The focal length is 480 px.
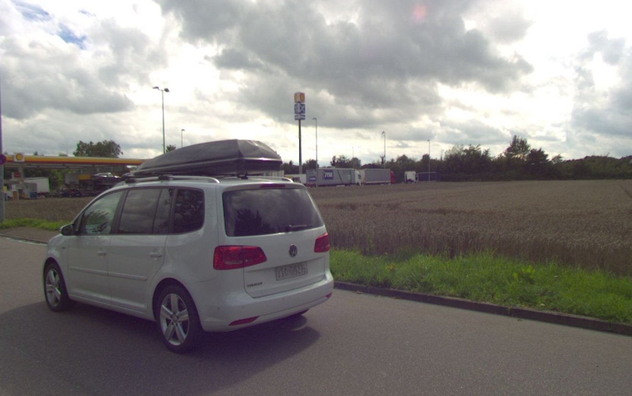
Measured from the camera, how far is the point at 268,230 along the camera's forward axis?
3.80 meters

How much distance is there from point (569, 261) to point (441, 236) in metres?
2.01

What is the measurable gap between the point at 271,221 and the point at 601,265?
554cm

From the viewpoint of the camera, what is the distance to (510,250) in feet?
25.2

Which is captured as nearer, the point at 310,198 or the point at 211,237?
the point at 310,198

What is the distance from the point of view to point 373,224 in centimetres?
453

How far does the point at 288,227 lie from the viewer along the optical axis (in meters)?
3.69

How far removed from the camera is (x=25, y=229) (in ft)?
60.4

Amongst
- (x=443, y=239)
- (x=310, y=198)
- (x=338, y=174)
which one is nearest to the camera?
(x=310, y=198)

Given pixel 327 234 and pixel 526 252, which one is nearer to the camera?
pixel 327 234

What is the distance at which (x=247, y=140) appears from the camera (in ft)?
15.8

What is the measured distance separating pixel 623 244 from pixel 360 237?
16.0 ft

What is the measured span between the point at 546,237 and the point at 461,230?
1.49 m

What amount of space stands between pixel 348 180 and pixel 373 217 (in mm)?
434

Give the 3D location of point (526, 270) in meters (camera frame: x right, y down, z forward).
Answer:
(2.89, 0.96, 6.60)

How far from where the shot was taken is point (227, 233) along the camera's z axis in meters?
4.02

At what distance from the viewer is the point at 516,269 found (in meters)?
6.69

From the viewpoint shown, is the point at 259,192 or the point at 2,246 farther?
the point at 2,246

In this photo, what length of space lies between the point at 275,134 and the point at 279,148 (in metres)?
0.30

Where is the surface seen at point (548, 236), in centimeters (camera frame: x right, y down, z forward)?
(361, 57, 744)

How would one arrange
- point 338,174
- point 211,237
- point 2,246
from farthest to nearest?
point 2,246 → point 338,174 → point 211,237

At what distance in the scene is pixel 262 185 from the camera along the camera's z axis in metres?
3.98

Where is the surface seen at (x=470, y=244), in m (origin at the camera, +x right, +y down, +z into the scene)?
(2.66, 0.77, 8.26)
